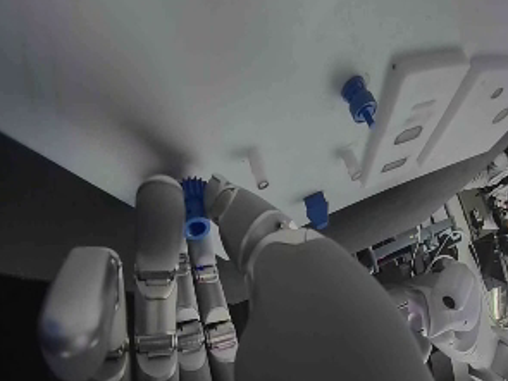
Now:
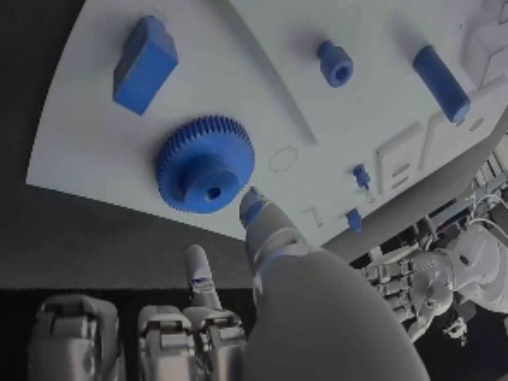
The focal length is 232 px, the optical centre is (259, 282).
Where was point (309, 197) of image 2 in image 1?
[245, 110]
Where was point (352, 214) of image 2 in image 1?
[313, 200]
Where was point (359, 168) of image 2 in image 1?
[357, 80]
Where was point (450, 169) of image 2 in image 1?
[432, 184]
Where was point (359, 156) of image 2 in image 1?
[365, 47]
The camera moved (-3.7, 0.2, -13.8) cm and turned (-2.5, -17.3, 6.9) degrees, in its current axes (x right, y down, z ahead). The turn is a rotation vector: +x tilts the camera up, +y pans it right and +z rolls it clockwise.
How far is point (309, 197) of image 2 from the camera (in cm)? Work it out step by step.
Match in image 1: (245, 110)
Lens distortion: too large to triangulate
Estimated depth ≈ 22.9 cm
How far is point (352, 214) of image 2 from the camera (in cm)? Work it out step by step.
Match in image 1: (313, 200)
Lens distortion: too large to triangulate
Estimated depth ≈ 30.6 cm
